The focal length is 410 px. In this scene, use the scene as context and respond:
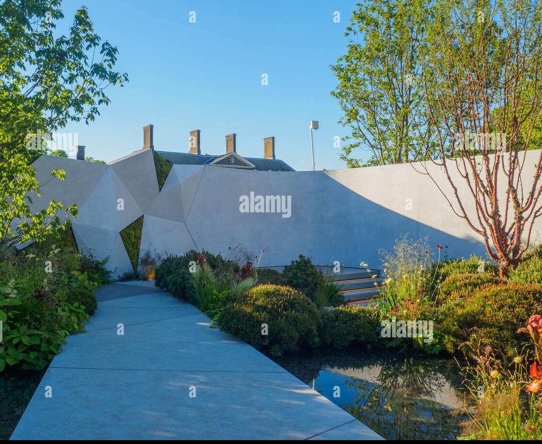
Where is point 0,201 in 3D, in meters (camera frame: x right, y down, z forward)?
(-3.30, -0.25, 5.01)

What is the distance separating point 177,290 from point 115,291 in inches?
69.4

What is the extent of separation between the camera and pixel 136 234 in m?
10.8

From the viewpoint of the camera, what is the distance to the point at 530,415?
2.88 meters

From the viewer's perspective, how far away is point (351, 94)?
16.4 metres

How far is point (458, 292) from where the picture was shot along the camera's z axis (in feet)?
18.4

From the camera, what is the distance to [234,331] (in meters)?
5.16

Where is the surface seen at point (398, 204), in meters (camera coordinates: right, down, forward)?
(3.42, -0.47, 11.15)

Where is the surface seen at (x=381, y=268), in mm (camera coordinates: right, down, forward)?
(2965, 1252, 11143)

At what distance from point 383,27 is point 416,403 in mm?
14901

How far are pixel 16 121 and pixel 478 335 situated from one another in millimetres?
5553

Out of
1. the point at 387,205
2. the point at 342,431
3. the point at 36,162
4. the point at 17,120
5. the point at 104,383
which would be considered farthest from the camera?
the point at 387,205

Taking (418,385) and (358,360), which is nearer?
(418,385)

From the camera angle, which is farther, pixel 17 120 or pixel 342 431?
pixel 17 120

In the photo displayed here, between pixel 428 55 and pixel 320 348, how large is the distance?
530 cm

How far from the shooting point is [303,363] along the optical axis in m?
4.74

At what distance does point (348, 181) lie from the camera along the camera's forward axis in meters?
12.1

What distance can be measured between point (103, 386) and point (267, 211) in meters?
9.15

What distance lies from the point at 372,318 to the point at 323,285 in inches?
89.7

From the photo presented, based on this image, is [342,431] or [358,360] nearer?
[342,431]

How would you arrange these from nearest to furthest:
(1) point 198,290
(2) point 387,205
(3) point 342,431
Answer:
(3) point 342,431 → (1) point 198,290 → (2) point 387,205

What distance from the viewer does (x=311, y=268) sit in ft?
25.4

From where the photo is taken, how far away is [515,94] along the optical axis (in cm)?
652
